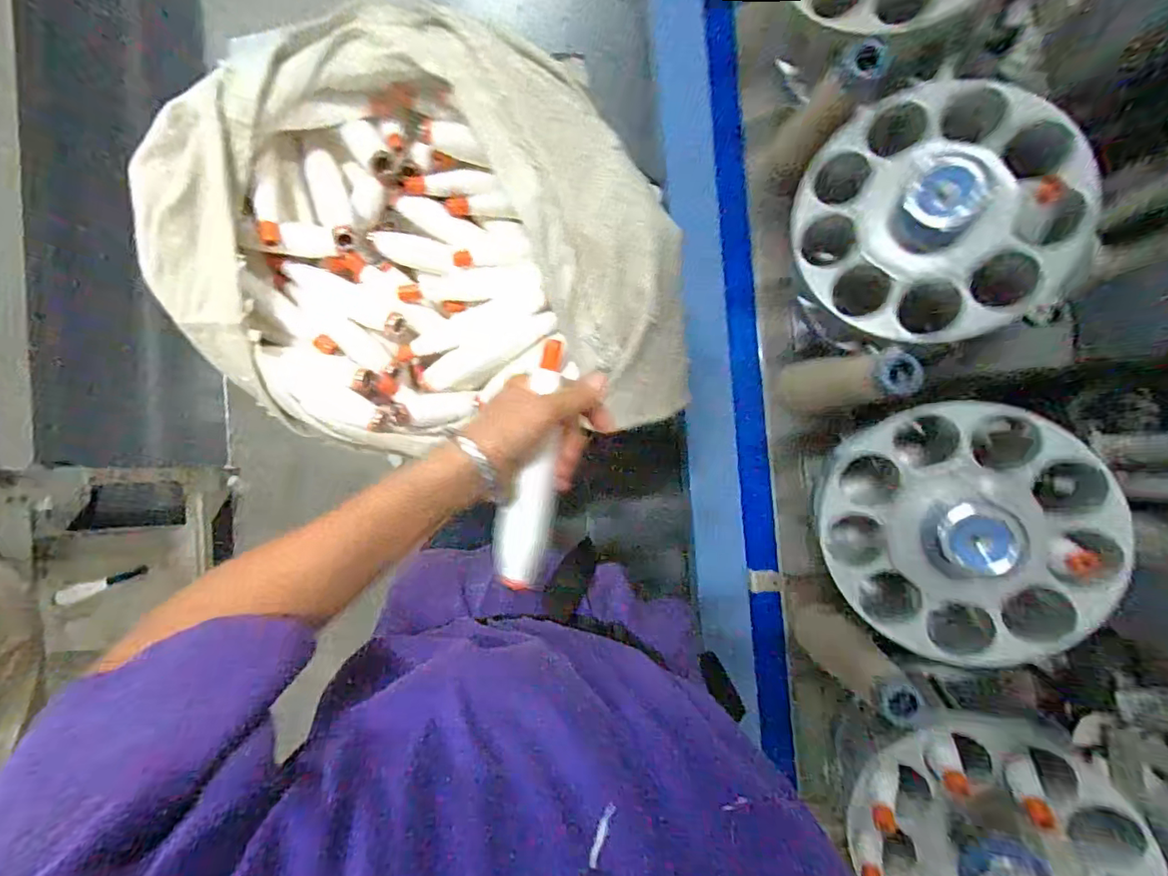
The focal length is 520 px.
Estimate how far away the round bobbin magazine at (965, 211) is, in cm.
51.4
